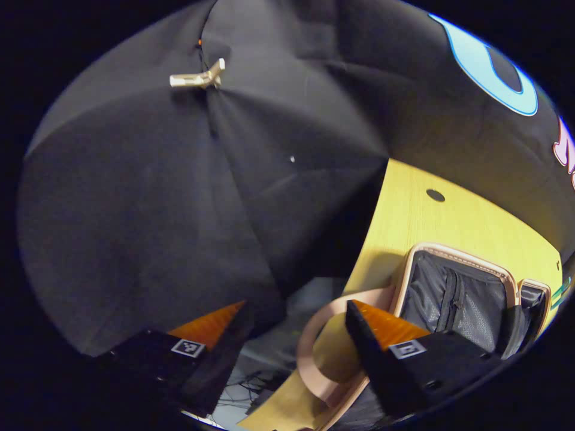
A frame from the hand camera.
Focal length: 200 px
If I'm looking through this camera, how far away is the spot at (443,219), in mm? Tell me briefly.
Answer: Around 316 millimeters.
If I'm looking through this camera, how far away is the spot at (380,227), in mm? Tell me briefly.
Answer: Around 318 millimeters.
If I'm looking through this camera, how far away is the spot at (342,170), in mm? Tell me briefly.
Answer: Around 456 millimeters.
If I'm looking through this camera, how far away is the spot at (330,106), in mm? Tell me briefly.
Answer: Around 337 millimeters.
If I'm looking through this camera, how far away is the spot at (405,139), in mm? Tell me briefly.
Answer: Around 390 millimeters.
